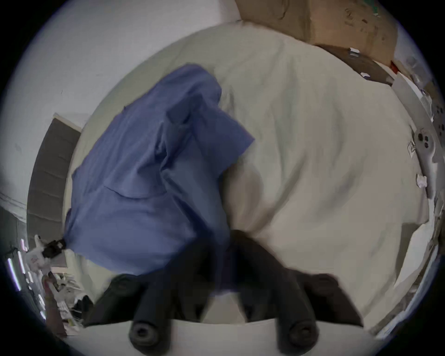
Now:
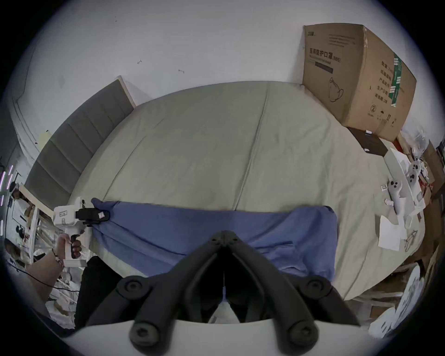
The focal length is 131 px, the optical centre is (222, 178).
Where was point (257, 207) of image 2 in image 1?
[136, 270]
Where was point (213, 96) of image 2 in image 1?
[125, 85]
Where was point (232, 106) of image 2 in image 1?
[133, 91]
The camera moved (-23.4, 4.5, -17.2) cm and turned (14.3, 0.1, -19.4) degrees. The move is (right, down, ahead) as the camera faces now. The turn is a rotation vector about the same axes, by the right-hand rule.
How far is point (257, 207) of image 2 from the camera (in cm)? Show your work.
In image 1: (136, 270)
Lens distortion: too large to triangulate
Estimated depth ≈ 26.8 cm
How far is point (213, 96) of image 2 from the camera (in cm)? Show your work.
In image 1: (125, 85)
Lens distortion: too large to triangulate
Estimated depth ≈ 66.2 cm
